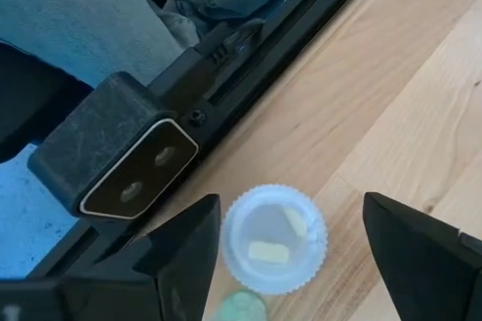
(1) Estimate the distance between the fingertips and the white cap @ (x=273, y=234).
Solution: Approximately 2.0 cm.
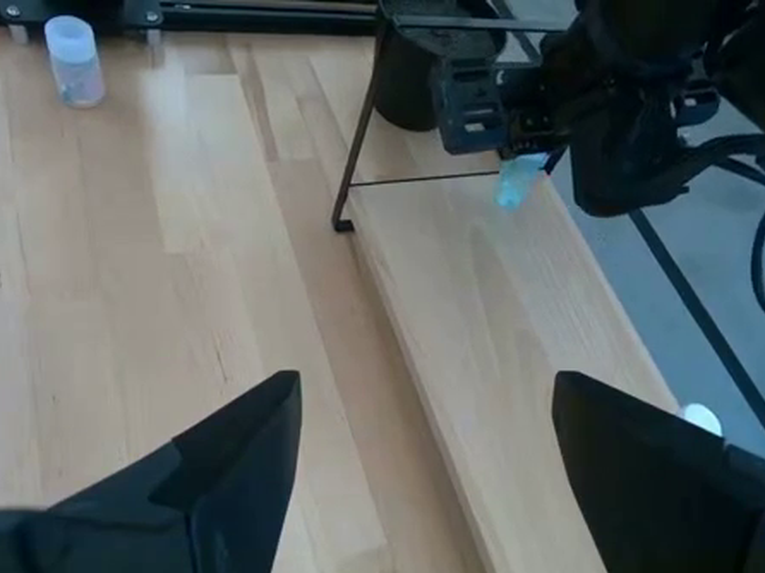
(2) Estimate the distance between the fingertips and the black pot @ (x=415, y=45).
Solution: Approximately 41.9 cm.
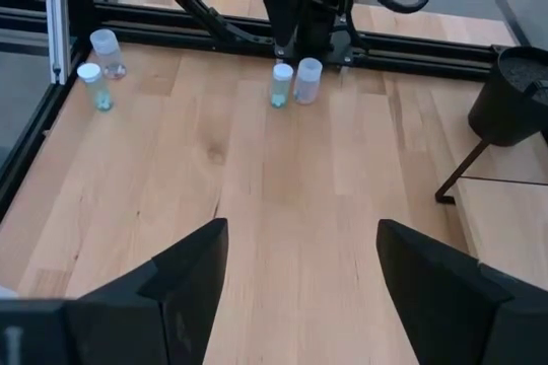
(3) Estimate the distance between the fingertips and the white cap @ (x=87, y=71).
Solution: Approximately 42.0 cm.
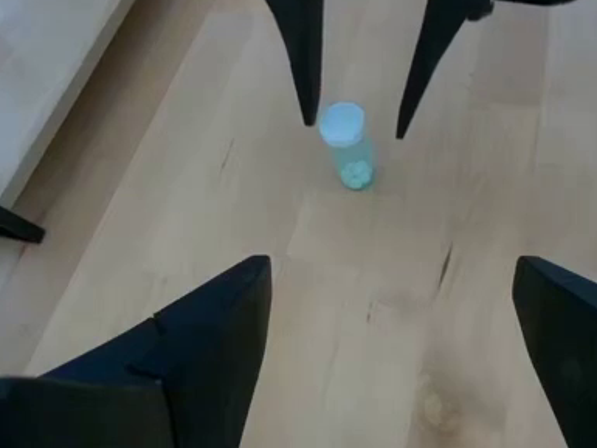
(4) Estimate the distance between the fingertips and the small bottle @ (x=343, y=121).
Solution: Approximately 18.5 cm.
